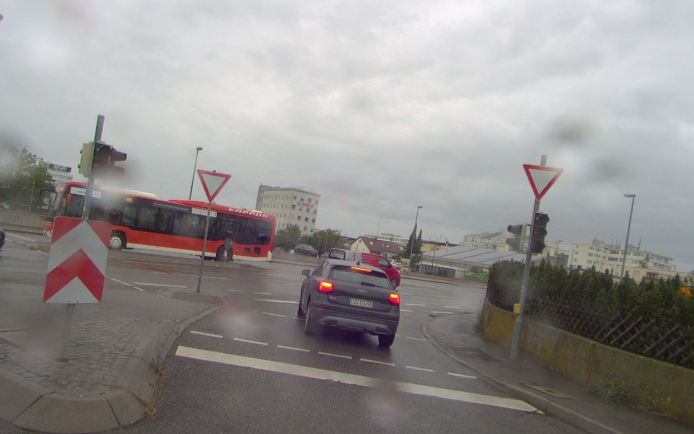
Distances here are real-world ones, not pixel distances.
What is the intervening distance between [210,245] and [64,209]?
7474mm

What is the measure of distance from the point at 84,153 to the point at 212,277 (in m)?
10.3

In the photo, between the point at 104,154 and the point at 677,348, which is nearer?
the point at 677,348

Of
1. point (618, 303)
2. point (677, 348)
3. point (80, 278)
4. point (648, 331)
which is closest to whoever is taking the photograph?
point (80, 278)

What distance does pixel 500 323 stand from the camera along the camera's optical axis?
39.4ft

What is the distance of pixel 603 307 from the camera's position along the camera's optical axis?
28.3 feet

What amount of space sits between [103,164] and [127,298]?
2985 mm

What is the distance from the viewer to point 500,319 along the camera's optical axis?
39.7ft

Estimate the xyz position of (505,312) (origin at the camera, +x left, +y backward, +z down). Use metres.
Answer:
(-4.03, -11.94, 2.35)

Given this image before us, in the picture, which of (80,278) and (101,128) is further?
(101,128)

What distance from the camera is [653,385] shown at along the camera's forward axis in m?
6.97

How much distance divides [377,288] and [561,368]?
378 centimetres

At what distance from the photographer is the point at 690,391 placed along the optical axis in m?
6.52

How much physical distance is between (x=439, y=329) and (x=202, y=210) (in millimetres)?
16330

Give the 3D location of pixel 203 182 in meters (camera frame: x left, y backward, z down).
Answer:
(3.49, -11.13, -0.80)

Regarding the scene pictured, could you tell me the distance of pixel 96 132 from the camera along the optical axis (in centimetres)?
814

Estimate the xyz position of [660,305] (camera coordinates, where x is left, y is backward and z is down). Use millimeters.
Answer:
(-4819, -7302, 1327)

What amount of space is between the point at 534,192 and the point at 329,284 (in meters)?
4.87

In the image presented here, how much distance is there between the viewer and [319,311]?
8.41 m

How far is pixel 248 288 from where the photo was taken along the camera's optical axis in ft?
51.5

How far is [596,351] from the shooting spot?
800cm

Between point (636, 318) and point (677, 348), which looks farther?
point (636, 318)

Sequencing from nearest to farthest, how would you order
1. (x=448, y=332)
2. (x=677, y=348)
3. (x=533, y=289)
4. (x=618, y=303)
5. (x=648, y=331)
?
(x=677, y=348) → (x=648, y=331) → (x=618, y=303) → (x=533, y=289) → (x=448, y=332)
